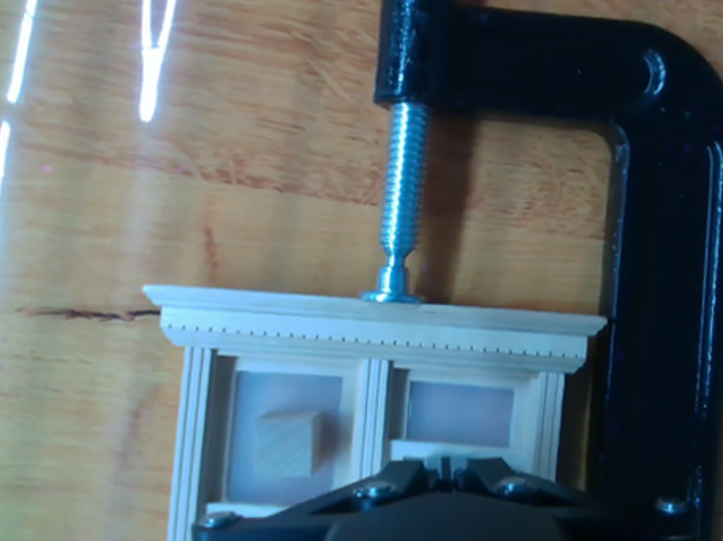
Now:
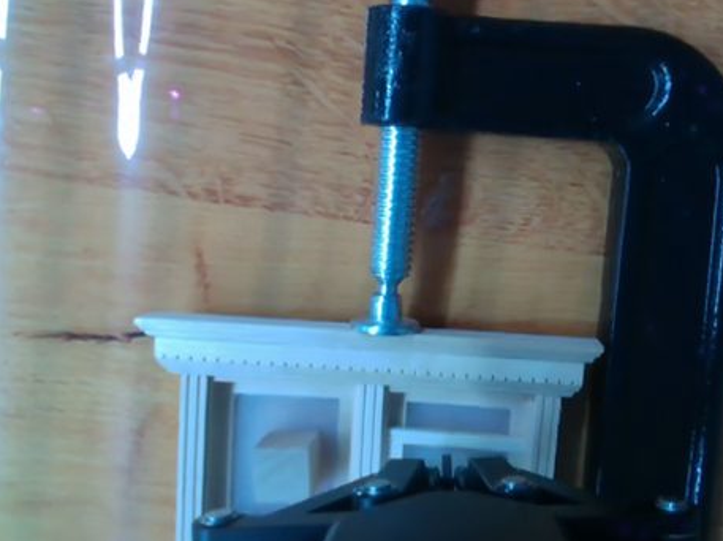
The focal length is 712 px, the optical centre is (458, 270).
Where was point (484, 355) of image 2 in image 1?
[489, 327]
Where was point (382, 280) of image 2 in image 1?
[390, 251]
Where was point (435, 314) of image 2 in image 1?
[440, 294]
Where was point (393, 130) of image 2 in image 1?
[404, 107]
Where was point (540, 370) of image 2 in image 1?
[544, 343]
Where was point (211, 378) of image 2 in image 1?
[215, 351]
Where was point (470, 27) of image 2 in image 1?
[479, 15]
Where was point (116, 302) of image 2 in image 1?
[122, 280]
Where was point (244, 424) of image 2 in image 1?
[245, 404]
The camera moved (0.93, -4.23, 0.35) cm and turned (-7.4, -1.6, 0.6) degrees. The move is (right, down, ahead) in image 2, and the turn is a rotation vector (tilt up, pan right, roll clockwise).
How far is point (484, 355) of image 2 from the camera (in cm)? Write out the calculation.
In image 1: (489, 327)
Lens distortion: small
Corrected for the turn = (489, 327) rotated by (7.4, 1.6, -0.6) degrees = (509, 234)
Disparity in y = 234 - 355 = -121 px
Pixels from centre = 234 - 270 = -36 px
Depth = (focal length * move down - pixels from centre * move ahead) / disparity = (712 * (-4.23) - (-36) * 0.35) / (-121) = (-3011.76 - (-12.6)) / (-121) = -2999.16 / (-121) = 24.8 cm
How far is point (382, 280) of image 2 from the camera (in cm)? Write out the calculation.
In image 1: (390, 251)
Lens distortion: small
Corrected for the turn = (390, 251) rotated by (7.4, 1.6, -0.6) degrees = (409, 159)
Disparity in y = 159 - 280 = -121 px
Pixels from centre = 159 - 270 = -111 px
Depth = (focal length * move down - pixels from centre * move ahead) / disparity = (712 * (-4.23) - (-111) * 0.35) / (-121) = (-3011.76 - (-38.85)) / (-121) = -2972.91 / (-121) = 24.6 cm
